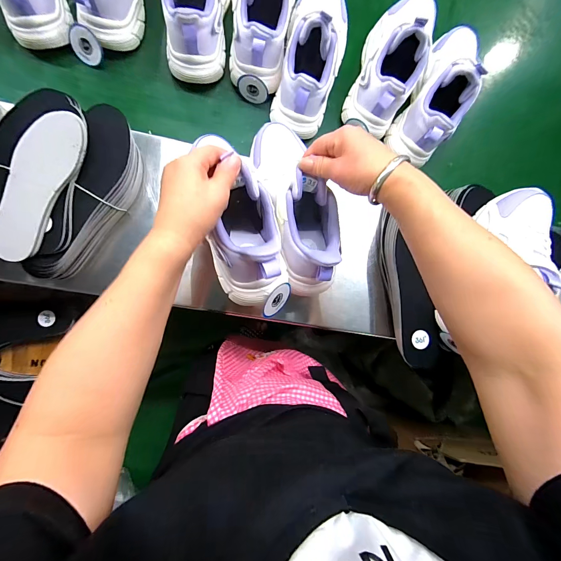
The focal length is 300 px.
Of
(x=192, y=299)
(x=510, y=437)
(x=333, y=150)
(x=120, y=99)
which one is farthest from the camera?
(x=192, y=299)

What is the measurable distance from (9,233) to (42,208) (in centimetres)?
5.0

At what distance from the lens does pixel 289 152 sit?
0.413 m

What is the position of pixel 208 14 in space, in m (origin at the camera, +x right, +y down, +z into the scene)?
(-0.096, -0.352, 0.398)

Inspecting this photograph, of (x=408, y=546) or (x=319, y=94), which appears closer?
(x=408, y=546)

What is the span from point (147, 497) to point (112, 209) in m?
0.338

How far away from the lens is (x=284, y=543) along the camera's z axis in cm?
14.8

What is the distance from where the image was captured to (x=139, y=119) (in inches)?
17.88

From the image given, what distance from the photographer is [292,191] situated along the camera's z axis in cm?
33.9

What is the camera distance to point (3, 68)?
425mm

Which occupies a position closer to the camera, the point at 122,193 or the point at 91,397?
the point at 91,397

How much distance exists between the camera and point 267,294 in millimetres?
340

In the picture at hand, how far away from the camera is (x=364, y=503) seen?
0.179m

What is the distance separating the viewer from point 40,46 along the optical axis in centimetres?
42.6

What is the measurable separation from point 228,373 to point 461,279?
33.8cm

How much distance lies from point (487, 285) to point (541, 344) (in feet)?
0.159

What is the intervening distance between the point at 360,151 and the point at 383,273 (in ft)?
0.795

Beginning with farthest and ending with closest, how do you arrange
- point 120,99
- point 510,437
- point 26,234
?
point 120,99, point 26,234, point 510,437

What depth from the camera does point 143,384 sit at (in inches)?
10.39

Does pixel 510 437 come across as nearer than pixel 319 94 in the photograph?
Yes

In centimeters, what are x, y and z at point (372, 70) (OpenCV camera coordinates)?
(13.2, -30.1, 43.2)

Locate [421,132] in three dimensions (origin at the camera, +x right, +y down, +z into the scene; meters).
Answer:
(0.207, -0.217, 0.442)

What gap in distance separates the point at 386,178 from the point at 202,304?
42.8 cm
